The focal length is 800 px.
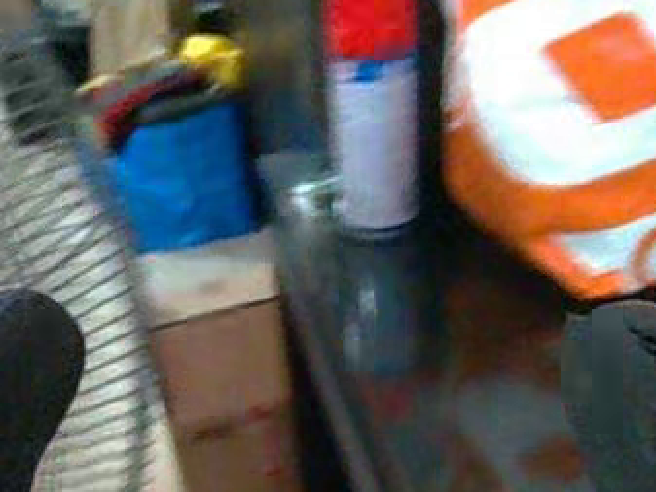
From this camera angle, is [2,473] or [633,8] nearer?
[2,473]

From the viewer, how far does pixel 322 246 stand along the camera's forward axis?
24.68 inches

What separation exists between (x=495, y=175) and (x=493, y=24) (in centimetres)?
9.4

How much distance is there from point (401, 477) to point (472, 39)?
268 mm

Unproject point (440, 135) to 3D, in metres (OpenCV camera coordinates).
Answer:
(0.084, -0.083, 0.610)

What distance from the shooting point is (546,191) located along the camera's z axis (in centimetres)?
49.5

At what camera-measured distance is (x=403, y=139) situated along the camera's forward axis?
0.581 meters

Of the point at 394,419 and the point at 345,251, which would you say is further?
the point at 345,251

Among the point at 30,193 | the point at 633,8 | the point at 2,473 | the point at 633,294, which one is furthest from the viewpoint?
the point at 633,294

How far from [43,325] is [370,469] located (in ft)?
1.308

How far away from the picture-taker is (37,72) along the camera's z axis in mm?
340

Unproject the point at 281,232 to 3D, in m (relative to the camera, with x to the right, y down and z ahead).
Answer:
(-0.042, -0.011, 0.700)

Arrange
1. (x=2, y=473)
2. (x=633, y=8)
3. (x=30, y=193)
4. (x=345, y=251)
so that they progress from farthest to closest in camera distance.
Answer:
(x=345, y=251)
(x=633, y=8)
(x=30, y=193)
(x=2, y=473)

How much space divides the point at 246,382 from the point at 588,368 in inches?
35.60

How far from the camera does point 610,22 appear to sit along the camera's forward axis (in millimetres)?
449

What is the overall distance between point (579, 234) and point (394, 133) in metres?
0.150

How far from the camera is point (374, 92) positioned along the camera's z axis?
55.9 centimetres

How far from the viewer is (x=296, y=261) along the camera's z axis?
0.638m

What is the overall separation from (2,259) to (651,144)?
35.8 cm

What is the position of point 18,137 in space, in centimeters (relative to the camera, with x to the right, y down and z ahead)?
(-13.8, -4.8, 34.2)

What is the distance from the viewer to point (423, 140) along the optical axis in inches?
23.76

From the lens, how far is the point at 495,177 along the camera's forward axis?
1.708 feet

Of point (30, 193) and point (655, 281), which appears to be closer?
point (30, 193)
